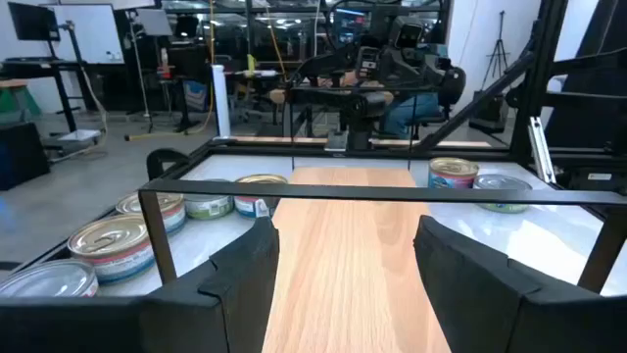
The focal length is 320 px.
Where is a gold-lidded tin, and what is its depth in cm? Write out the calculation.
Pixel: (110, 243)
Opposite edges: (101, 219), (121, 280)
Size in the image = √((121 − 101)² + (280 − 219)²) = 64 px
Real size ≈ 7.1 cm
Depth = focal length × real size ÷ size in the image = 320 × 7.1 ÷ 64 = 35.5 cm
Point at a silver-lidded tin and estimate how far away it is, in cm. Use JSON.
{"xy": [60, 277], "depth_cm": 28.8}
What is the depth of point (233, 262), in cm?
7.2
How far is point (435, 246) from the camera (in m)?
0.089
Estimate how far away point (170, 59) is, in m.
3.477
